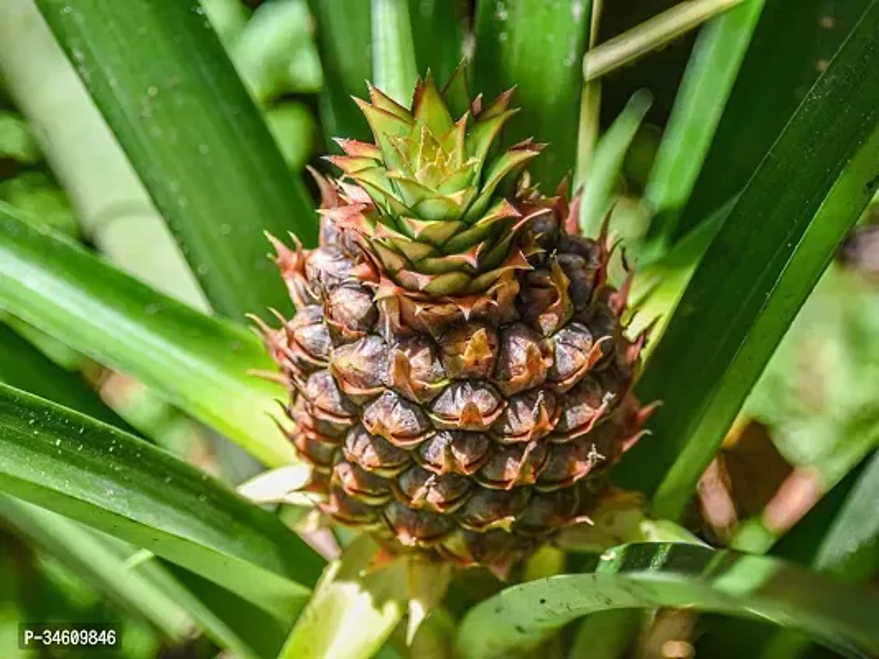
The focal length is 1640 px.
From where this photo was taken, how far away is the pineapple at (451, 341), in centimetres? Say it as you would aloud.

Fifty-two centimetres

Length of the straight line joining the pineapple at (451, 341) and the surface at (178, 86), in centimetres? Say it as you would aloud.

Fifteen centimetres

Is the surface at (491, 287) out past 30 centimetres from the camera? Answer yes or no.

Yes

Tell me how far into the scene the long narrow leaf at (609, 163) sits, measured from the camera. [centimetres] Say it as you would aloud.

Sixty-five centimetres

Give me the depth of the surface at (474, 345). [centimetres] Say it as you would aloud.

Fifty-one centimetres

